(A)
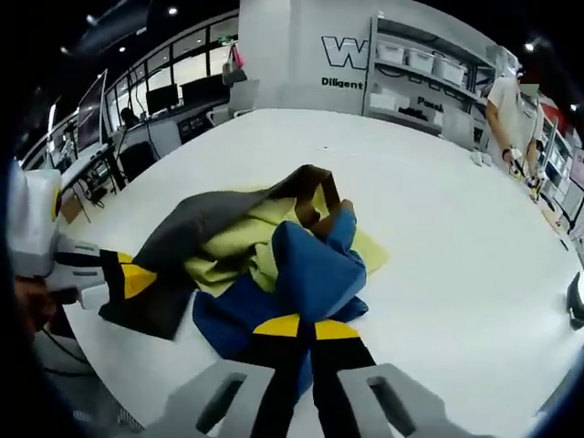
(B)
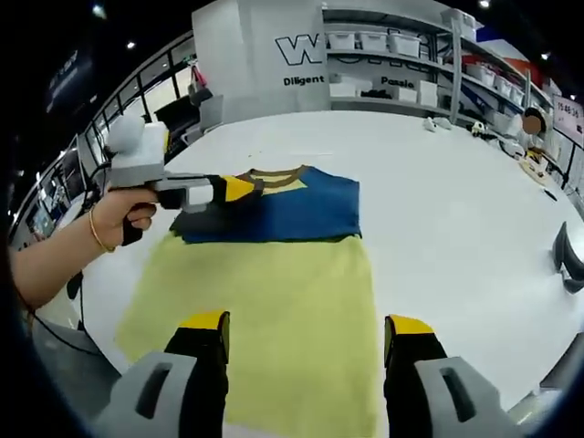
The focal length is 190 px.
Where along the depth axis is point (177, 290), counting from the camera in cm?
22.2 cm
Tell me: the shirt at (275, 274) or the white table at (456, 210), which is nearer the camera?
the shirt
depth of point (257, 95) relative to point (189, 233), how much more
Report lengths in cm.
184.2 cm
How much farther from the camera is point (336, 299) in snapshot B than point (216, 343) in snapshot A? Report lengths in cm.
7.2 cm
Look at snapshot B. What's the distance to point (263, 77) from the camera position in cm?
196.2 cm
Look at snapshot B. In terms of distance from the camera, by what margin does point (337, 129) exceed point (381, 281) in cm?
41.4 cm
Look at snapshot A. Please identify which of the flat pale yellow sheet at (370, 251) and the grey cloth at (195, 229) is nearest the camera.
the grey cloth
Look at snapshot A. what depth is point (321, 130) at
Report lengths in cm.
56.5 cm
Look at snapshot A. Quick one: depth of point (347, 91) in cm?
87.0 cm
